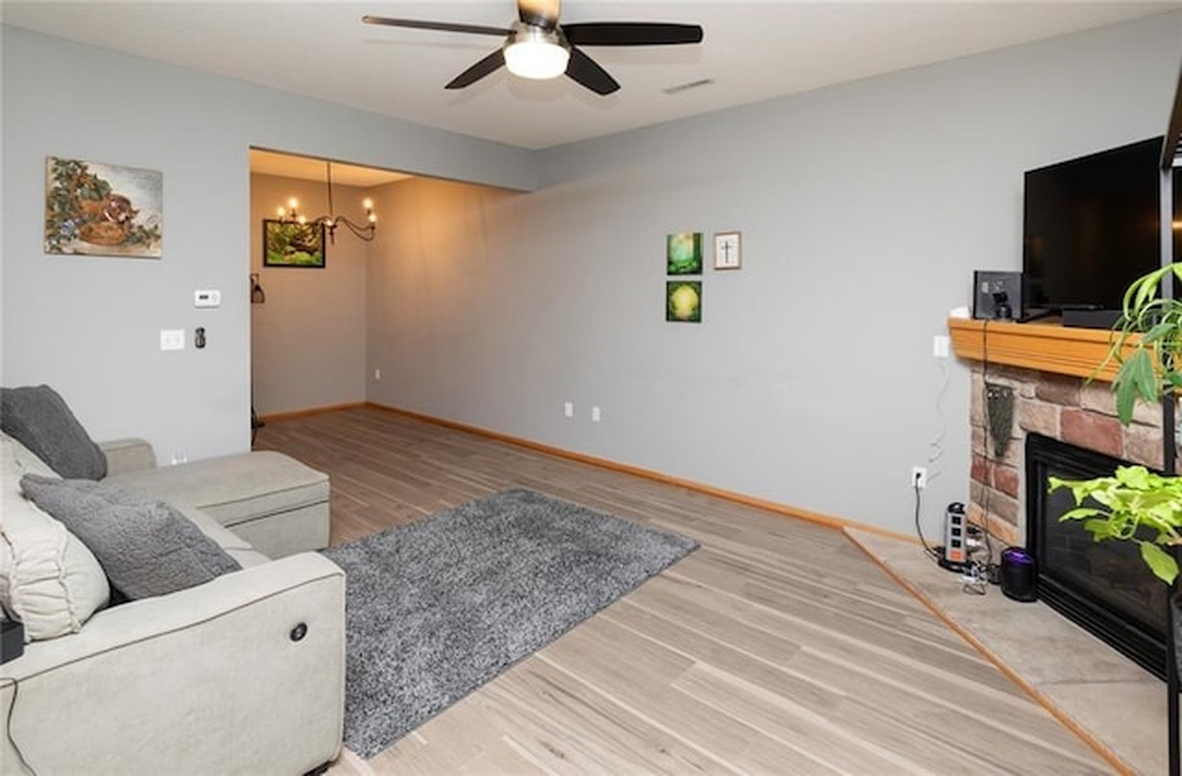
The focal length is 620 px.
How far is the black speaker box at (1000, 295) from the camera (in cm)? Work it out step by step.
Endpoints: (972, 295), (1022, 295)
Physical size ≈ 25.0 cm
Size in pixels = 1022 - 972 = 50 px
Depth = focal length * physical size / size in pixels = 620 * 25.0 / 50 = 310.0 cm
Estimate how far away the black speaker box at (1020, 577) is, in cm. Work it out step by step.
Endpoints: (1018, 546), (1019, 601)
Physical size ≈ 24.9 cm
Size in pixels = sqrt((1019 - 1018)^2 + (601 - 546)^2) = 55 px
Depth = focal length * physical size / size in pixels = 620 * 24.9 / 55 = 280.7 cm
